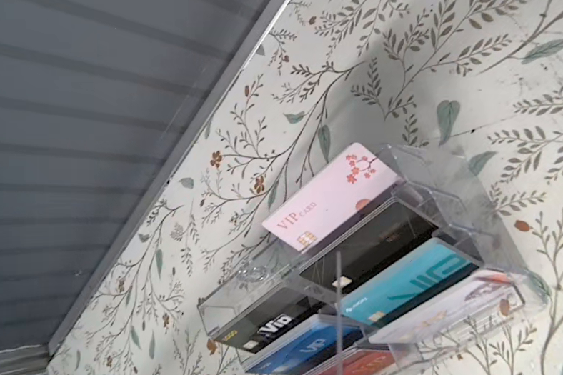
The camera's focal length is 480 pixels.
Prompt: To push the credit card at (394, 230) off the farther of the photo's left and right edges, which side of it do I poke, left or right?
Response: right

Prompt: Suppose the lens faces south horizontally: is the credit card at (394, 230) more to the east or west of the image centre?
Response: west

